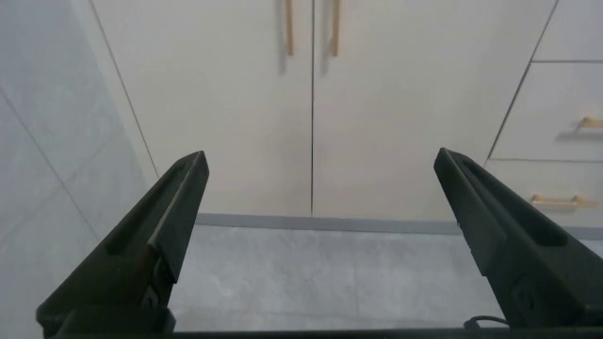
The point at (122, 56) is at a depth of 57 centimetres.
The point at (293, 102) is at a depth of 61 centimetres.
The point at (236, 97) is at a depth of 61 centimetres.
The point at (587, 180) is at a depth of 68 centimetres.
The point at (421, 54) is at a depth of 54 centimetres.
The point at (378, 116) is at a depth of 62 centimetres.
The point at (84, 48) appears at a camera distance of 55 centimetres.
